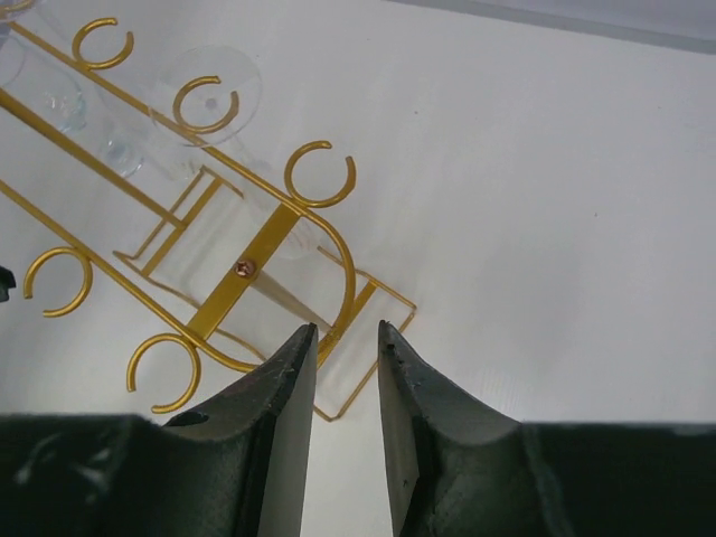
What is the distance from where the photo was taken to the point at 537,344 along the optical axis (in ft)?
1.626

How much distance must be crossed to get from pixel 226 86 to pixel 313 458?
16.06 inches

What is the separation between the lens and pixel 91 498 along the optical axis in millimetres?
30

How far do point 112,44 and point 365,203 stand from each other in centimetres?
47.4

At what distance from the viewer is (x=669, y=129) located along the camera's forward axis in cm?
53.6

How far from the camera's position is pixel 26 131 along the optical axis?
640 mm

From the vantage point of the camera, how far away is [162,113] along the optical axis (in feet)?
0.751

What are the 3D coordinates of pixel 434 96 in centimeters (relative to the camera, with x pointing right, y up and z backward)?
(10.2, 23.3, -58.1)

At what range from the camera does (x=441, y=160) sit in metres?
0.559

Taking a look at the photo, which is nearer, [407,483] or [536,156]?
[407,483]

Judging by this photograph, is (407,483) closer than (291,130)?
Yes

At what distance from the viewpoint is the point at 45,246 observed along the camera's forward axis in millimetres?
595

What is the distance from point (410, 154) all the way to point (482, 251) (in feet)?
0.510

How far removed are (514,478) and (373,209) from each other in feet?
1.731

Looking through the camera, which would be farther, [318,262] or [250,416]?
[318,262]

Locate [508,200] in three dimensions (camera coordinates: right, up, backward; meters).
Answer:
(0.185, 0.088, -0.537)

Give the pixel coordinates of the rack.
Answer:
(87, 154)

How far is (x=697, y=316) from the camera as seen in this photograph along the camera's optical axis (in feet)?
1.582
